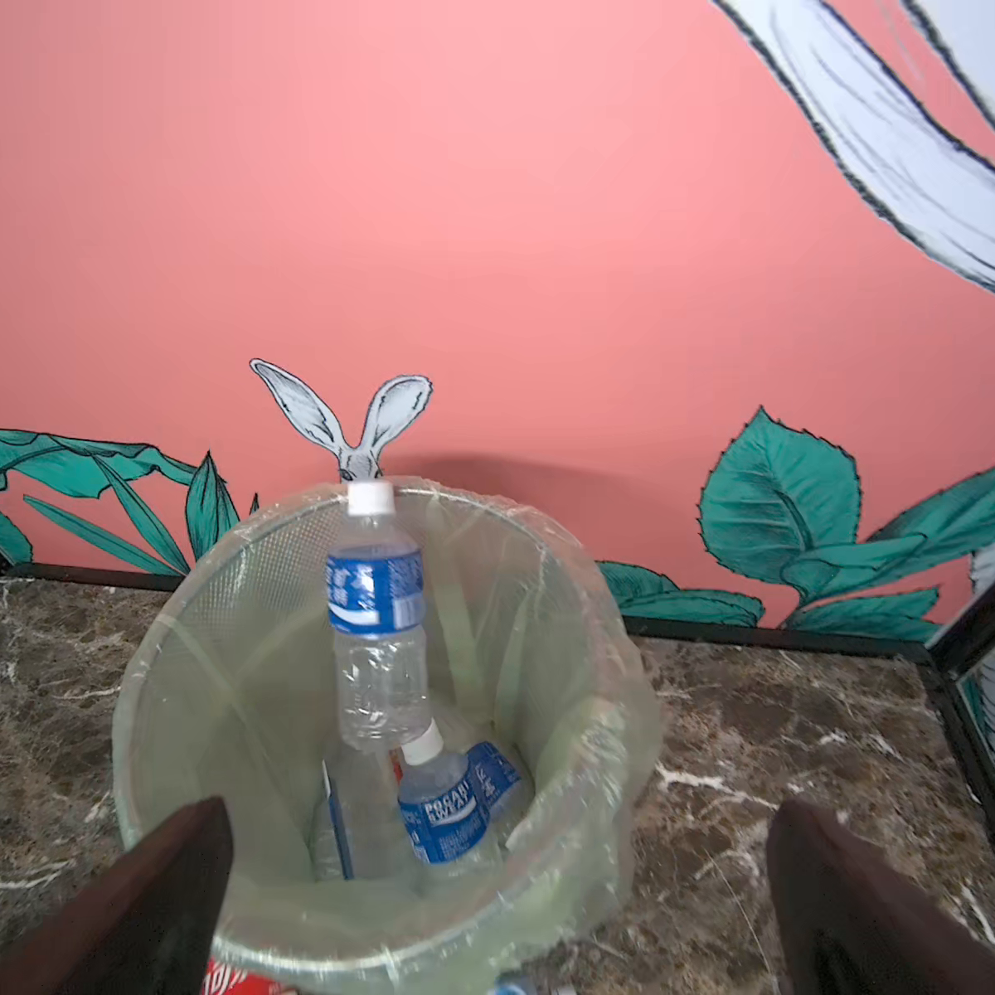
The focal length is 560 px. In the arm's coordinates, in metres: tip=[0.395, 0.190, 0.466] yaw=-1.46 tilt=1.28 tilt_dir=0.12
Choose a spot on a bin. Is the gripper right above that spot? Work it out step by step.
Bin: at (238, 689)
Spot straight below the gripper: below the image
Gap right in the image ≈ -0.181 m
Gap up in the image ≈ 0.170 m
Image right, in the arm's axes = (cos(yaw), sin(yaw)) = (cos(-1.46), sin(-1.46)) = (0.111, -0.994)
Image up, in the arm's axes = (-sin(yaw), cos(yaw)) = (0.994, 0.111)
Move = gap right × image right + gap up × image up = -0.181 × (0.111, -0.994) + 0.170 × (0.994, 0.111) = (0.149, 0.199) m
Goal = tip + move = (0.395, 0.190) + (0.149, 0.199) = (0.544, 0.389) m
Distance to move = √(0.149² + 0.199²) = 0.249 m
Lined up (within 0.02 m)? 0.249 ≥ 0.02, so no
